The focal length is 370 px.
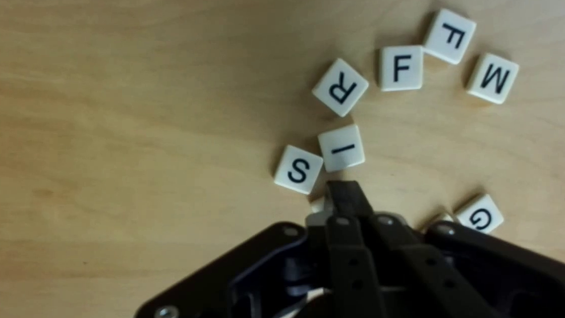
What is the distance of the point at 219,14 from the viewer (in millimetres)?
154

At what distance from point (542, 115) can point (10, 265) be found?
0.26 metres

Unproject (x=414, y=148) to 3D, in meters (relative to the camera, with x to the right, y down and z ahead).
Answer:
(0.063, -0.005, 0.177)

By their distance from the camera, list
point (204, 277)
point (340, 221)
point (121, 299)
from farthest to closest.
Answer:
point (121, 299), point (340, 221), point (204, 277)

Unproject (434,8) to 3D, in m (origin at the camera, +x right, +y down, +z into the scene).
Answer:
(0.067, -0.066, 0.164)

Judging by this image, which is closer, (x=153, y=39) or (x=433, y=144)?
(x=153, y=39)

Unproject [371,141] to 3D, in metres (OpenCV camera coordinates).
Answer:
(0.042, -0.008, 0.174)

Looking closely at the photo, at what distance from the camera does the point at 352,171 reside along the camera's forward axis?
0.18m

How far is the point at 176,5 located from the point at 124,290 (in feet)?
0.43

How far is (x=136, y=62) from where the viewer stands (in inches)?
6.07

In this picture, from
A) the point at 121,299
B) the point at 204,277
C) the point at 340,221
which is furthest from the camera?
the point at 121,299

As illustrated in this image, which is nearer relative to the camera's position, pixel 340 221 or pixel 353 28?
pixel 340 221

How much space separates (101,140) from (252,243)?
0.09 m

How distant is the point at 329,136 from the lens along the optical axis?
0.17 m

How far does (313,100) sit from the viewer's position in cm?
16.6

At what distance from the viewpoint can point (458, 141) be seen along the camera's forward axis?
179mm

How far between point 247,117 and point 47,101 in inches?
3.29

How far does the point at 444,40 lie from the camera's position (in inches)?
6.39

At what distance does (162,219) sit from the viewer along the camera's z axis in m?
0.17

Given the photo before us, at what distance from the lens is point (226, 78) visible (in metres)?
0.16

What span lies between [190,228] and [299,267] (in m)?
0.07

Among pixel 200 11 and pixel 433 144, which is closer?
pixel 200 11

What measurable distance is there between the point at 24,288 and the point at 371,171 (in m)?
0.17
